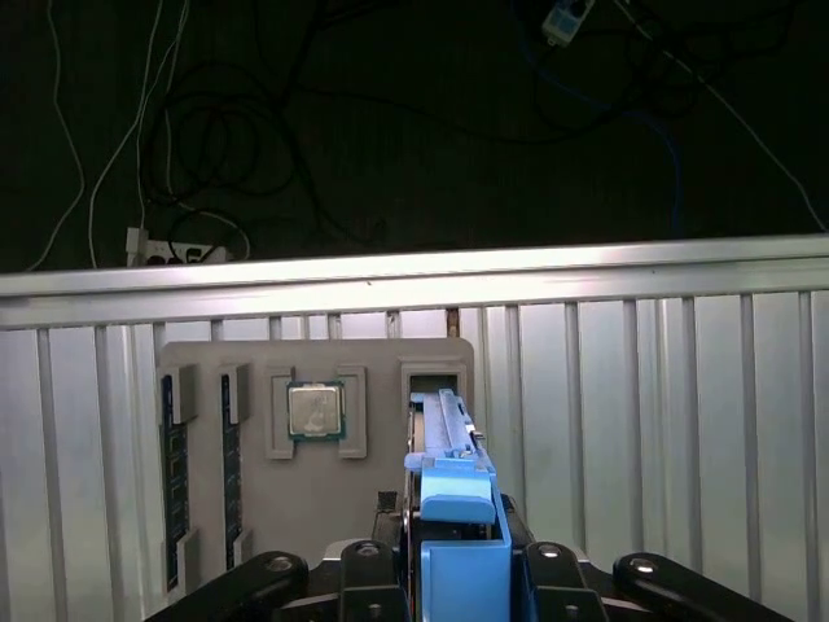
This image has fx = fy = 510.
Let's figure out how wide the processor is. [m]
Approximately 0.035m.
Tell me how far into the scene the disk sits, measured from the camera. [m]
Approximately 0.133m.
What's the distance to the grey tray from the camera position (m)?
0.341m or so.
